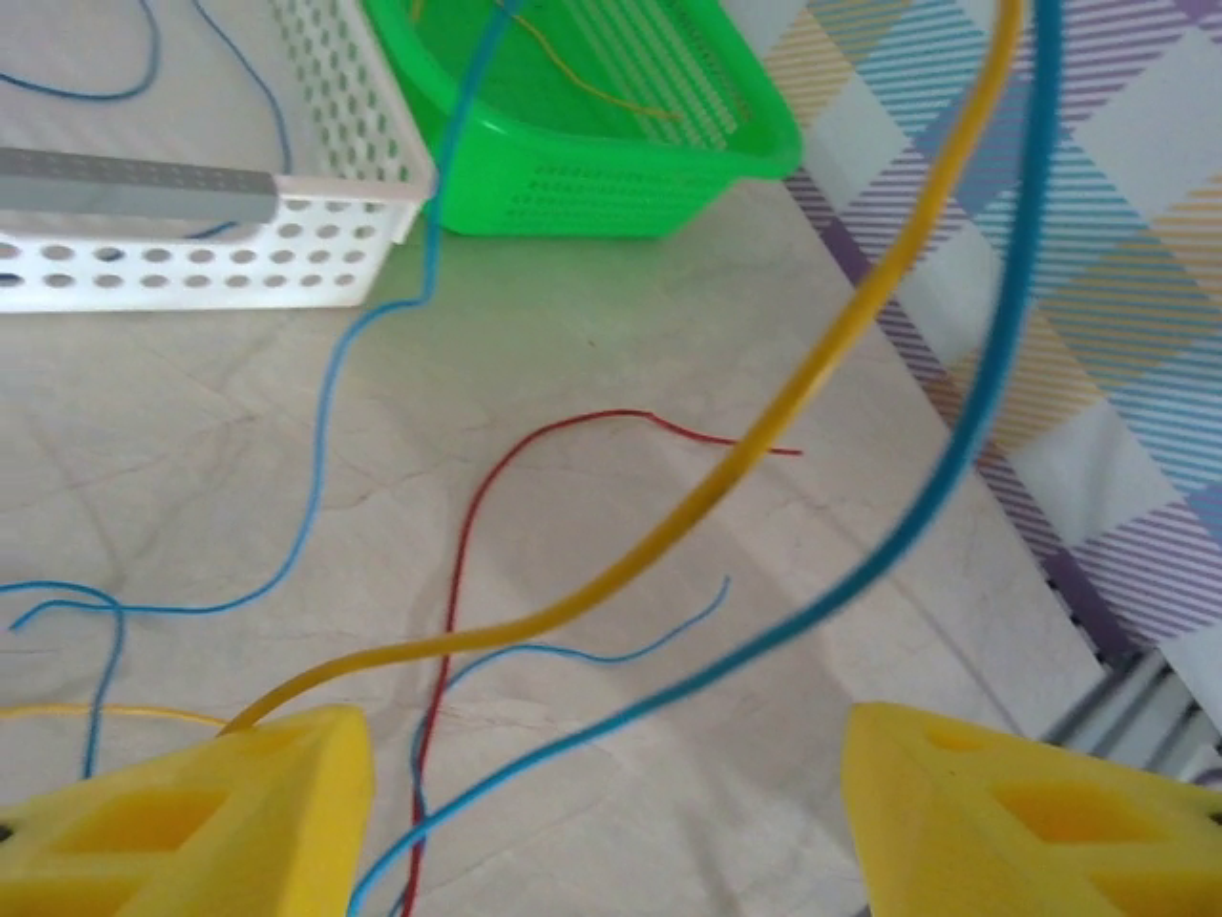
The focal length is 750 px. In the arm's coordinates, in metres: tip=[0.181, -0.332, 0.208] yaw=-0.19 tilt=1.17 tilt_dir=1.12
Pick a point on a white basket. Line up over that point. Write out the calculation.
White basket: at (358, 186)
Where the gripper would land: (283, 906)
Offset right in the picture ~ -0.044 m, ignoring height (the point only appears right of the landing spot because of the viewpoint)
Offset up in the picture ~ 0.218 m
Picture right, in the arm's axes = (cos(yaw), sin(yaw)) = (cos(-0.19), sin(-0.19)) = (0.982, -0.189)
Picture up, in the arm's axes = (-sin(yaw), cos(yaw)) = (0.189, 0.982)
Move = offset right * picture right + offset up * picture up = -0.044 * (0.982, -0.189) + 0.218 * (0.189, 0.982) = (-0.002, 0.222) m
New position = tip + move = (0.181, -0.332) + (-0.002, 0.222) = (0.179, -0.110) m
Length of the move = sqrt((-0.002)**2 + 0.222**2) = 0.222 m
Lined up already (within 0.02 m)? 0.222 >= 0.02, so no
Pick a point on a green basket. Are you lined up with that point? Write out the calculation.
Green basket: at (554, 161)
Where the gripper would land: (283, 906)
Offset right in the picture ~ 0.035 m
Offset up in the picture ~ 0.297 m
Picture right, in the arm's axes = (cos(yaw), sin(yaw)) = (cos(-0.19), sin(-0.19)) = (0.982, -0.189)
Picture up, in the arm's axes = (-sin(yaw), cos(yaw)) = (0.189, 0.982)
Move = offset right * picture right + offset up * picture up = 0.035 * (0.982, -0.189) + 0.297 * (0.189, 0.982) = (0.091, 0.285) m
New position = tip + move = (0.181, -0.332) + (0.091, 0.285) = (0.272, -0.047) m
Length of the move = sqrt(0.091**2 + 0.285**2) = 0.299 m
Lined up (within 0.02 m)? 0.299 >= 0.02, so no
